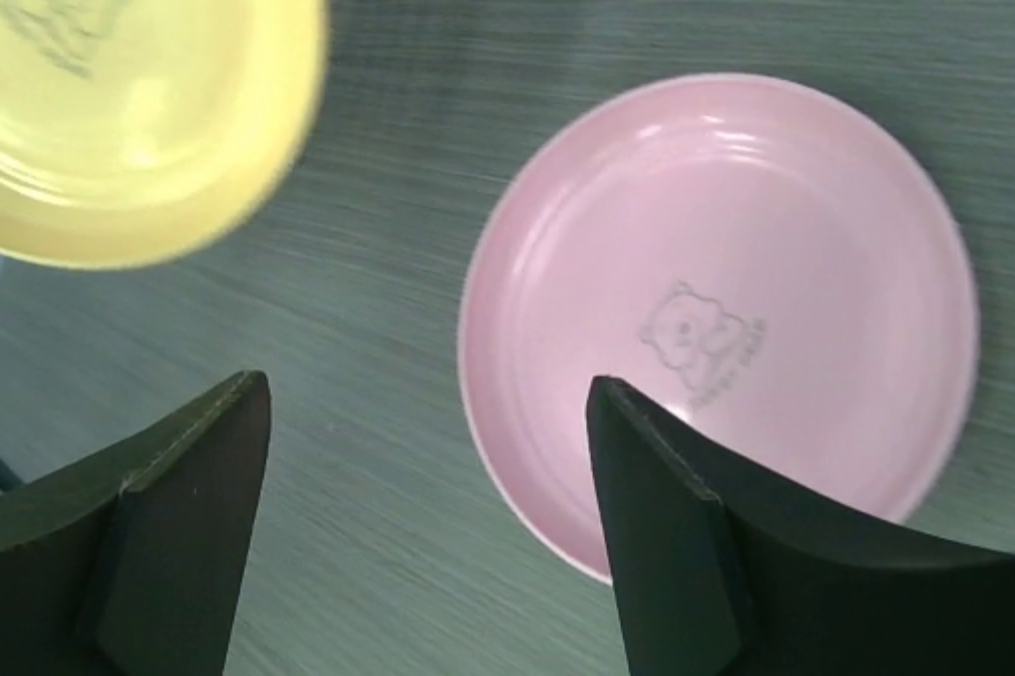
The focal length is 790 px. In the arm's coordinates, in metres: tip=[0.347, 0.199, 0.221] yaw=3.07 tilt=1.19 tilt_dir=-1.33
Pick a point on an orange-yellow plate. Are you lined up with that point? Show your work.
Orange-yellow plate: at (77, 17)
Going straight down, the gripper lands at: (736, 425)
Offset right in the image ≈ -0.170 m
Offset up in the image ≈ 0.144 m
Image right, in the arm's axes = (cos(yaw), sin(yaw)) = (cos(3.07), sin(3.07)) = (-0.997, 0.072)
Image up, in the arm's axes = (-sin(yaw), cos(yaw)) = (-0.072, -0.997)
Move = offset right × image right + offset up × image up = -0.170 × (-0.997, 0.072) + 0.144 × (-0.072, -0.997) = (0.159, -0.156) m
Goal = tip + move = (0.347, 0.199) + (0.159, -0.156) = (0.506, 0.043) m
Distance to move = √(0.159² + (-0.156)²) = 0.223 m
Lined up (within 0.02 m)? 0.223 ≥ 0.02, so no
